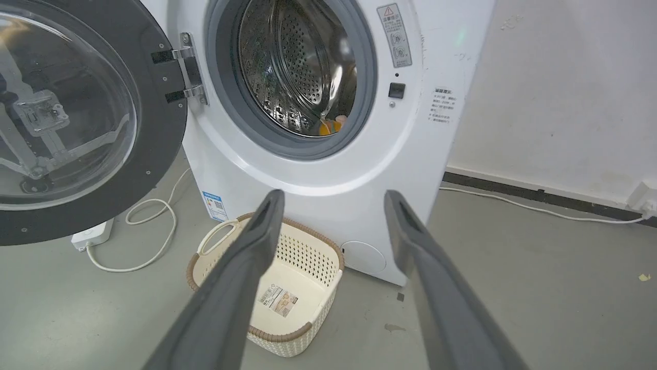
Taking depth into account, what's the distance between the point at x=357, y=203 and the point at x=270, y=245?
Around 434 mm.
Next, the distance between the point at x=596, y=115 and the point at x=487, y=202.
Around 398 mm.
From the camera's point of view, which is nearer: the point at x=487, y=202 or the point at x=270, y=245?
The point at x=270, y=245.
Can you tell me which is farther away, the point at x=229, y=25 or the point at x=596, y=115?
The point at x=596, y=115.
